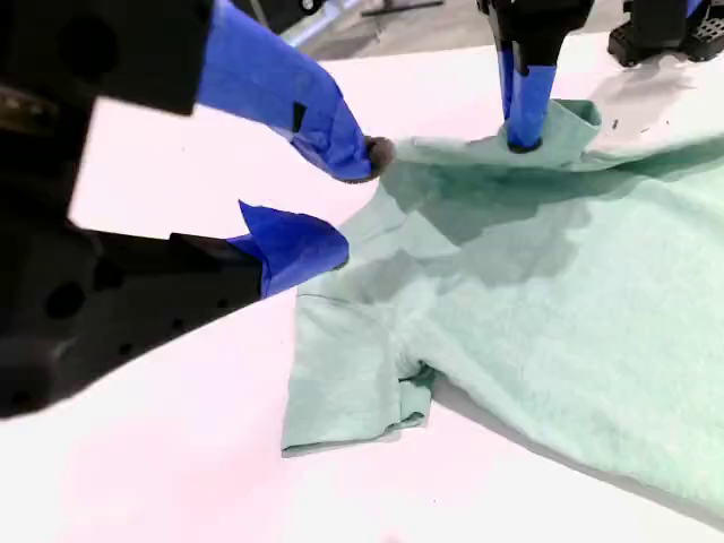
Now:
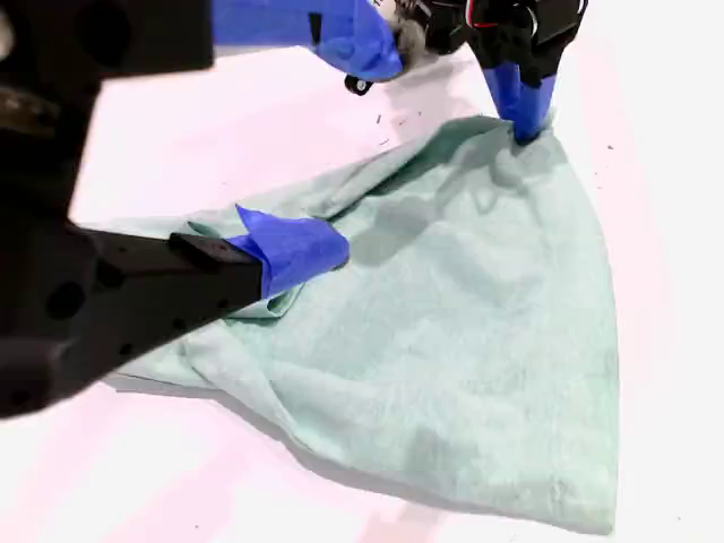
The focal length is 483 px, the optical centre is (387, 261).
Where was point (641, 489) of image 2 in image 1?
out of view
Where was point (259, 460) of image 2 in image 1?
[495, 451]
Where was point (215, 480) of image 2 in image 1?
[449, 457]
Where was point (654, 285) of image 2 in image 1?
out of view
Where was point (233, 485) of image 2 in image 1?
[468, 469]
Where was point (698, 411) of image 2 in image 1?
out of view
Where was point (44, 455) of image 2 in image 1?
[288, 391]
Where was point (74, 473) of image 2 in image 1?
[314, 414]
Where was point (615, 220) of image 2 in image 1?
out of view
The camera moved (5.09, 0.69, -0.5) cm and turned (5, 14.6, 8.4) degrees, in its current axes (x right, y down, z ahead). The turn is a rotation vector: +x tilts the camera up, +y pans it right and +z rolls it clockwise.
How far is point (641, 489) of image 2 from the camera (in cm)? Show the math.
Same point in image 1: out of view, so can't triangulate
Estimated depth ≈ 14.4 cm
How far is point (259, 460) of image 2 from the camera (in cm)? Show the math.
Same point in image 1: (495, 451)
Lens distortion: too large to triangulate
Estimated depth ≈ 17.7 cm
